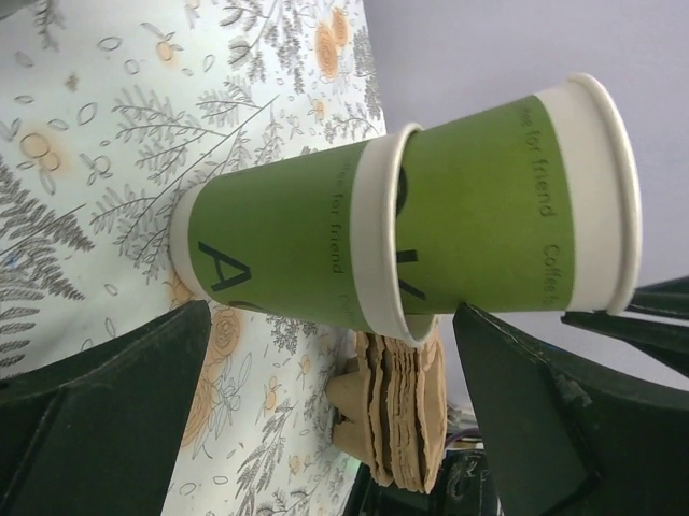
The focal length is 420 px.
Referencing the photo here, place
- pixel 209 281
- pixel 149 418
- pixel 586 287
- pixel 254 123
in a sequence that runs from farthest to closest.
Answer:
pixel 254 123
pixel 209 281
pixel 586 287
pixel 149 418

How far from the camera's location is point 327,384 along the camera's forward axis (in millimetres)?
339

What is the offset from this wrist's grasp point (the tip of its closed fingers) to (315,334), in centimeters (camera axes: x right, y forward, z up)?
(-1.4, 17.4, -3.8)

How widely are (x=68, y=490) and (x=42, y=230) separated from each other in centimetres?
10.1

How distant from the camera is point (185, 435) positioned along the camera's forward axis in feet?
0.663

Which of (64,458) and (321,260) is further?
(321,260)

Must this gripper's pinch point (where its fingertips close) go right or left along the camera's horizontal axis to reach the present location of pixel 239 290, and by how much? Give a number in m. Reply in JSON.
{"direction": "left", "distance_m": 0.040}

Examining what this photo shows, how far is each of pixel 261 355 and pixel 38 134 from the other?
0.164m

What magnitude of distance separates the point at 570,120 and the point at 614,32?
37.6cm

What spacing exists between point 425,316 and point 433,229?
0.150 feet

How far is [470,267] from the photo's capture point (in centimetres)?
13.5

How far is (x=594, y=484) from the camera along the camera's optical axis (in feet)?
0.232

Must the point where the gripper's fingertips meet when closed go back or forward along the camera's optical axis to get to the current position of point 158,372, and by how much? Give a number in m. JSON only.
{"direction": "back", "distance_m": 0.041}

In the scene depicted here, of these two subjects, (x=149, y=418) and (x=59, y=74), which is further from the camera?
(x=59, y=74)

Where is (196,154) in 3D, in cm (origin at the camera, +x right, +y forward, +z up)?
(-6.9, 20.8, 5.3)

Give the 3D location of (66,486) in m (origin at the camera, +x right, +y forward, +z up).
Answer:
(-0.047, 0.072, -0.039)

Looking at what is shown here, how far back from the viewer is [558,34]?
0.408 meters

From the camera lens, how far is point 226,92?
228mm

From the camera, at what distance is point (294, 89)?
29.3 centimetres

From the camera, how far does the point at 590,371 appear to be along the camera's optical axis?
0.086 meters

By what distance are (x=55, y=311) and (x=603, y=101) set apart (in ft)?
0.620

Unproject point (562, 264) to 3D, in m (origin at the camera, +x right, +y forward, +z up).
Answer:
(0.068, 0.126, -0.001)

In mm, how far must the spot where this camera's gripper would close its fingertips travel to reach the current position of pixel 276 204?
46

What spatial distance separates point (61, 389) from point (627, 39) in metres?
0.511

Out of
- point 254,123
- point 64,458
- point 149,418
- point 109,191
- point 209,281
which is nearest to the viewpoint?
point 64,458

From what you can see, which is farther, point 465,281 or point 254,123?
point 254,123

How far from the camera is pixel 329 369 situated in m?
0.346
